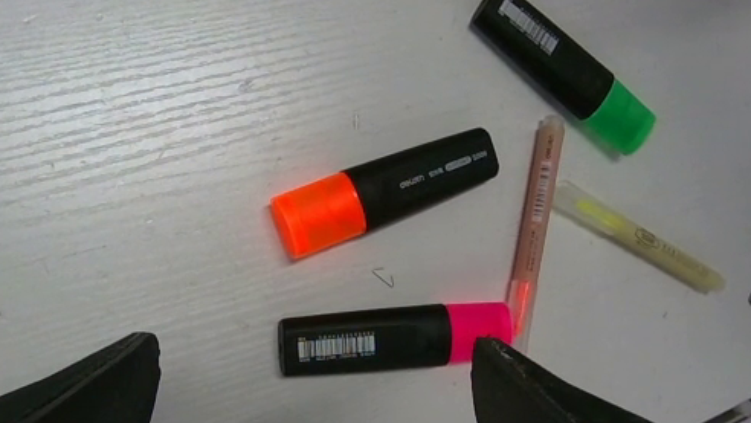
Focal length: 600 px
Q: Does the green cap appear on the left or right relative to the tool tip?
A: Easy: right.
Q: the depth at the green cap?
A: 288 mm, roughly.
